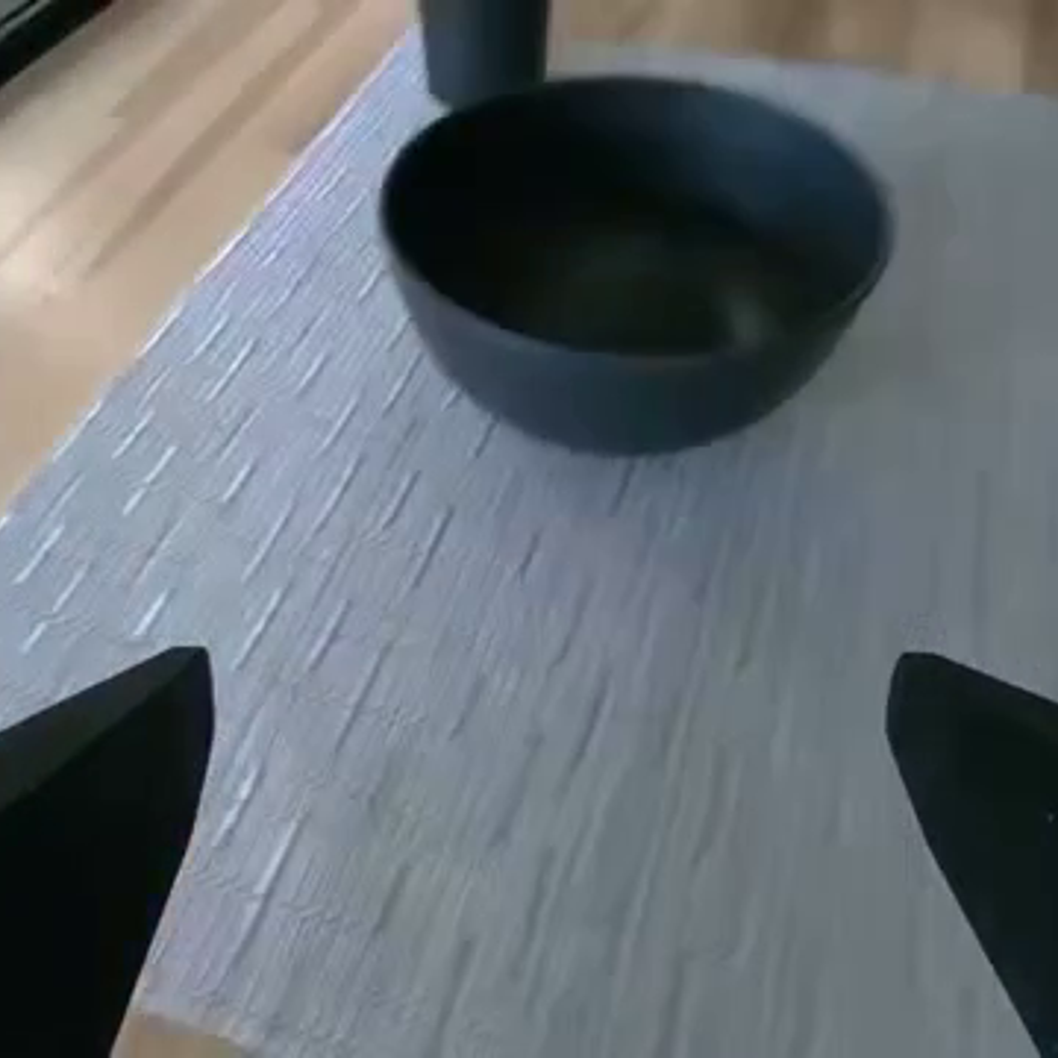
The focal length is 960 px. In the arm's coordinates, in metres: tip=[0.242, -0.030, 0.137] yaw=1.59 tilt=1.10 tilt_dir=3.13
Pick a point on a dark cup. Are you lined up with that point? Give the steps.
Dark cup: at (498, 54)
Going straight down, the gripper lands at: (505, 1048)
Gap right in the picture: about 0.001 m
Gap up in the picture: about 0.408 m
Picture right, in the arm's axes = (cos(yaw), sin(yaw)) = (cos(1.59), sin(1.59)) = (-0.019, 1.000)
Picture up, in the arm's axes = (-sin(yaw), cos(yaw)) = (-1.000, -0.019)
Move = gap right * picture right + gap up * picture up = 0.001 * (-0.019, 1.000) + 0.408 * (-1.000, -0.019) = (-0.408, -0.007) m
New position = tip + move = (0.242, -0.030) + (-0.408, -0.007) = (-0.166, -0.037) m
Distance to move = sqrt((-0.408)^2 + (-0.007)^2) = 0.408 m
Lined up (within 0.02 m)? 0.408 >= 0.02, so no
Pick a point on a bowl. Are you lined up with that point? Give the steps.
Bowl: at (636, 221)
Going straight down, the gripper lands at: (505, 1048)
Gap right in the picture: about 0.050 m
Gap up in the picture: about 0.262 m
Picture right, in the arm's axes = (cos(yaw), sin(yaw)) = (cos(1.59), sin(1.59)) = (-0.019, 1.000)
Picture up, in the arm's axes = (-sin(yaw), cos(yaw)) = (-1.000, -0.019)
Move = gap right * picture right + gap up * picture up = 0.050 * (-0.019, 1.000) + 0.262 * (-1.000, -0.019) = (-0.263, 0.045) m
New position = tip + move = (0.242, -0.030) + (-0.263, 0.045) = (-0.021, 0.015) m
Distance to move = sqrt((-0.263)^2 + 0.045^2) = 0.267 m
Lined up (within 0.02 m)? 0.267 >= 0.02, so no
